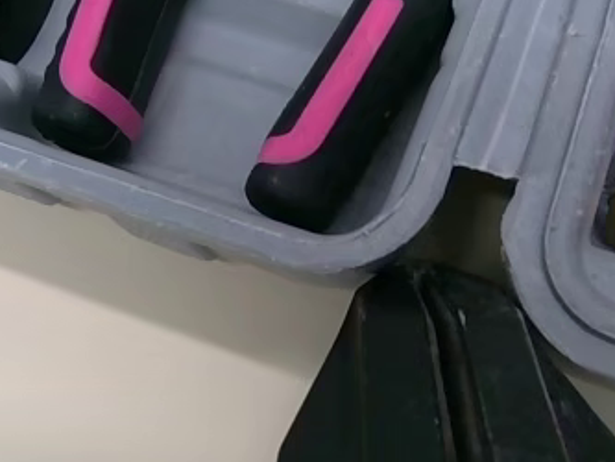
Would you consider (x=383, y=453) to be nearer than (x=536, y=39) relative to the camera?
Yes

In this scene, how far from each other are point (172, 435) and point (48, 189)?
0.125 feet

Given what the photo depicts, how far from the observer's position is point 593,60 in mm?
81

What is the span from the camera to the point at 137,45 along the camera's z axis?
4.13 inches

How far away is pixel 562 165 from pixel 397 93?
0.027 m

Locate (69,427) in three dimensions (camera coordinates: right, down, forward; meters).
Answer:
(-0.034, 0.028, 0.106)

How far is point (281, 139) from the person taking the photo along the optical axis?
3.59 inches

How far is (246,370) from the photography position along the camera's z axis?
103 mm

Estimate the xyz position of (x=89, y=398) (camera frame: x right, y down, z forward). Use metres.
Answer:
(-0.031, 0.024, 0.107)

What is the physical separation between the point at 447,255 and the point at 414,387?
29 millimetres

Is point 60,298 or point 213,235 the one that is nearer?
point 213,235

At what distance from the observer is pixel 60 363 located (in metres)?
0.109

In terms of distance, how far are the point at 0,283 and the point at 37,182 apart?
0.105 feet

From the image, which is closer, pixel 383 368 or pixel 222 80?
pixel 383 368

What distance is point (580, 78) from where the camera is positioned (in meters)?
0.081

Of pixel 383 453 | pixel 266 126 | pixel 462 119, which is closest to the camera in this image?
pixel 383 453

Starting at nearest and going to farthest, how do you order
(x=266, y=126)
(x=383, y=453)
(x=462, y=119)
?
(x=383, y=453) → (x=462, y=119) → (x=266, y=126)

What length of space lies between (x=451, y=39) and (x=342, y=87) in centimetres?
1.5

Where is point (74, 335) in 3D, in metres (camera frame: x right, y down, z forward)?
(-0.034, 0.015, 0.109)

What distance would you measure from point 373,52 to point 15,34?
2.35 inches

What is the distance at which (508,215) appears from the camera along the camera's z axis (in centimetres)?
7.4

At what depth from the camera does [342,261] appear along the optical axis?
0.079m

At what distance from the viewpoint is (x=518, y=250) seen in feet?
0.234
